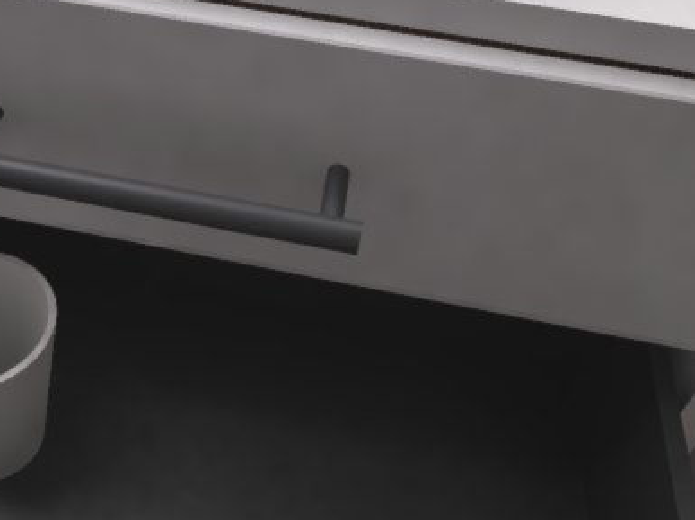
Input: please estimate depth for pixel [164, 314]
No need to be exact.
Output: 19 inches.
Input: In this picture, how far from the camera is pixel [345, 341]? No need to be exact.
Output: 19 inches.
Input: Can you tell how far pixel [527, 203] is from the camera? No need to be exact.
Output: 12 inches.
Input: What is the depth value of pixel [164, 259]? No need to be exact.
Output: 19 inches.
Input: Say whether pixel [501, 400] sits closer to the lens than pixel [130, 174] does. Write 1 for yes and 0 for no.
Output: 0
Input: Give me the direct distance from pixel [501, 400] to pixel [345, 341]. No need to be exact.
Output: 3 inches.
Input: How far away from the viewer does pixel [49, 264] sit? No need to be exact.
Output: 19 inches.
